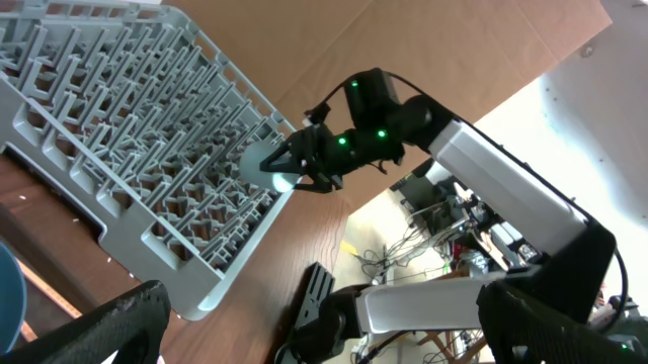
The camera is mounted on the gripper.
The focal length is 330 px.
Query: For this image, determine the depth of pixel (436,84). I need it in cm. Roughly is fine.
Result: It's about 85 cm away.
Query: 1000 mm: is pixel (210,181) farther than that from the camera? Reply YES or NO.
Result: NO
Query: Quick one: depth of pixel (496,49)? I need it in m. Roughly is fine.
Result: The camera is 0.79 m from pixel (496,49).
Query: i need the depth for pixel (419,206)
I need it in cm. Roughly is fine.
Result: I'd say 352 cm.
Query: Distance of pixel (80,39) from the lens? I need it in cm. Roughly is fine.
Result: Pixel (80,39) sits about 54 cm away.
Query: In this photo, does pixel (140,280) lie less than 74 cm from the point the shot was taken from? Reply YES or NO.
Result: YES
